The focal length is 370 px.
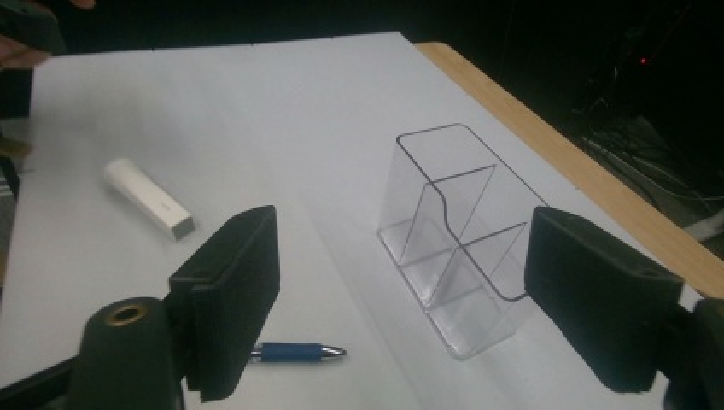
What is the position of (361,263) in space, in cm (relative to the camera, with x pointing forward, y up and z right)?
(30.2, -4.8, -0.1)

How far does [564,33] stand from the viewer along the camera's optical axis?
1.382 metres

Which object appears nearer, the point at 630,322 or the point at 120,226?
the point at 630,322

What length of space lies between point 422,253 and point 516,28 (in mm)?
1495

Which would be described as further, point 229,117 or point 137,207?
point 229,117

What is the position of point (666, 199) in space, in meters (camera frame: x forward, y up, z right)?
(1.563, 0.025, 1.293)

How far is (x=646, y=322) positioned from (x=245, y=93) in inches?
18.11

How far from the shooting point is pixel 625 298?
0.067 metres

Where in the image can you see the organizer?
(458,238)

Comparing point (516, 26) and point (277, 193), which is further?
point (516, 26)

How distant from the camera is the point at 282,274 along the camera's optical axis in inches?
11.24

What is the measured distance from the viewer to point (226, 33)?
2.506 ft

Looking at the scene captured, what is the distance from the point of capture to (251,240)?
0.077 m

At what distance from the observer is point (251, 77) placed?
479 millimetres

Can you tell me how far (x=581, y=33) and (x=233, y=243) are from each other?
5.440 feet

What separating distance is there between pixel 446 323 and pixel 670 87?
83.35 inches

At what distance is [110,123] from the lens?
381 mm

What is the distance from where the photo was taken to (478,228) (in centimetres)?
27.8
